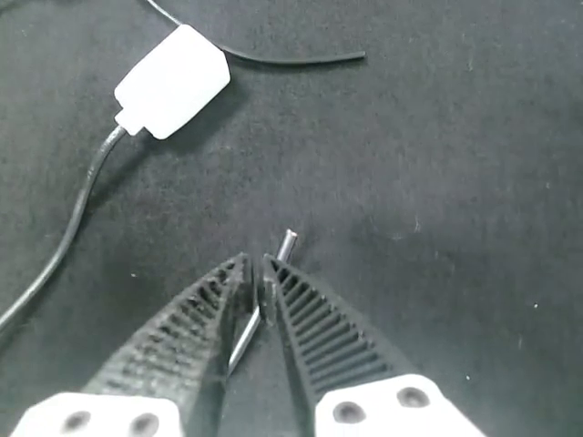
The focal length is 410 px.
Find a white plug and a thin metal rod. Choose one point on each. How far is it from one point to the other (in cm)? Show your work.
White plug: pixel (183, 73), depth ≈ 19.0 cm
Thin metal rod: pixel (286, 248), depth ≈ 18.5 cm
Difference in the image plane ≈ 9.2 cm
Depth difference = 19.0 - 18.5 = 0.5 cm
Total distance = √(difference in the image plane² + depth difference²) = √(9.2² + 0.5²) = 9.2 cm
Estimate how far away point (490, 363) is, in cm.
17.0
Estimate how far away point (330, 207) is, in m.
0.190
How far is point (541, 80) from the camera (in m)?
0.196
